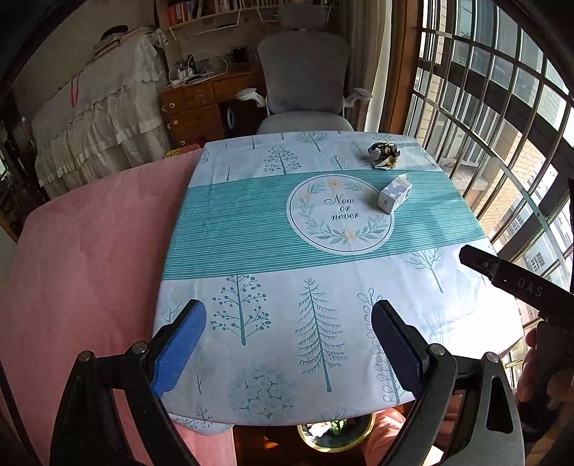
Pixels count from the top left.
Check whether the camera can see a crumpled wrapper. yes
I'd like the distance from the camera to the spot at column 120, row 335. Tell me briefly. 39.9 centimetres from the camera.
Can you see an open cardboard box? no
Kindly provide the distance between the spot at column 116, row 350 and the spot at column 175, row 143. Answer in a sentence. It's about 144.9 centimetres.
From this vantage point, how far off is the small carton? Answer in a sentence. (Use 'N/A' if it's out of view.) I'd say 37.4 centimetres.
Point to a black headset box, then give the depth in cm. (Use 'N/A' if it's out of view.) N/A
